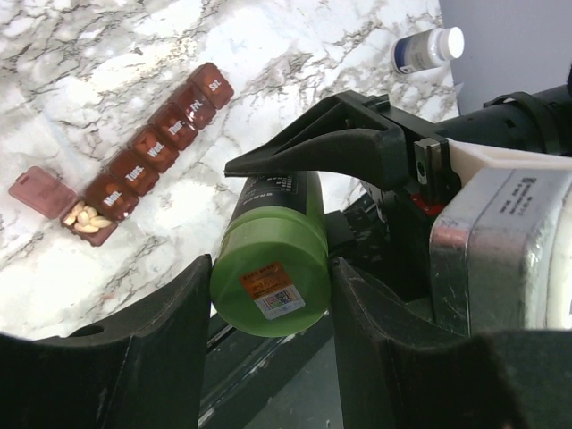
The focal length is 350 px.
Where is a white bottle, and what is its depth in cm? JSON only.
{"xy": [428, 48], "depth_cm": 46.9}
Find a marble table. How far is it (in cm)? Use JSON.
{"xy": [295, 53], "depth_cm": 41.8}
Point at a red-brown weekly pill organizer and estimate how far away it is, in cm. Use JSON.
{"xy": [152, 147], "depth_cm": 31.5}
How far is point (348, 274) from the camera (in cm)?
11.6
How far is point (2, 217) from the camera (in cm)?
27.7
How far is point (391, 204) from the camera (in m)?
0.170
